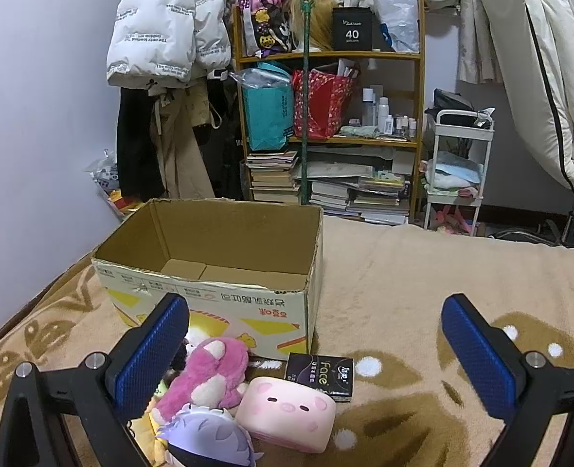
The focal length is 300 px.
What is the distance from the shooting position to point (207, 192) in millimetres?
1211

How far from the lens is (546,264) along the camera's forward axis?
0.361 m

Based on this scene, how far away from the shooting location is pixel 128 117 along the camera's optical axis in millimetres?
955

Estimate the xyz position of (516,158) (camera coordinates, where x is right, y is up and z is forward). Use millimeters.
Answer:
(1029, 319, 1033)

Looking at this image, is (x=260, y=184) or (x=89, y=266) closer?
(x=89, y=266)

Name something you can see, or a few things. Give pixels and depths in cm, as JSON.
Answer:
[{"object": "cardboard box", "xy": [220, 274], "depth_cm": 42.5}, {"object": "pink plush", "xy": [212, 374], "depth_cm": 24.1}, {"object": "dark packet", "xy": [320, 373], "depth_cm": 26.1}, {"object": "purple-haired doll", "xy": [207, 450], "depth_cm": 17.6}, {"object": "pink pig cushion", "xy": [288, 412], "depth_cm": 20.5}, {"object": "blanket", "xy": [414, 274], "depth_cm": 39.8}]

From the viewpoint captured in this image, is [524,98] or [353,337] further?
[524,98]

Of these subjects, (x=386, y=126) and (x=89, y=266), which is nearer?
(x=89, y=266)

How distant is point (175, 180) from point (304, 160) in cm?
55.1

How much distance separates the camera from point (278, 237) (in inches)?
15.12

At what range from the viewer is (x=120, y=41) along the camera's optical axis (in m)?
0.656

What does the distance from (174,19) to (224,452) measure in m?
1.009

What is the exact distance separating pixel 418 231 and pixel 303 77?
70.8cm

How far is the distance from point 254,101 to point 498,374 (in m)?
1.074

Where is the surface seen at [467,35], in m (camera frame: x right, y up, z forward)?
(0.676, 0.750, 0.806)

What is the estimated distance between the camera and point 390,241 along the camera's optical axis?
480 mm

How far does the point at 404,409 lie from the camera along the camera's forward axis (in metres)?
0.236

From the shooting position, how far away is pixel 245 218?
1.247 feet
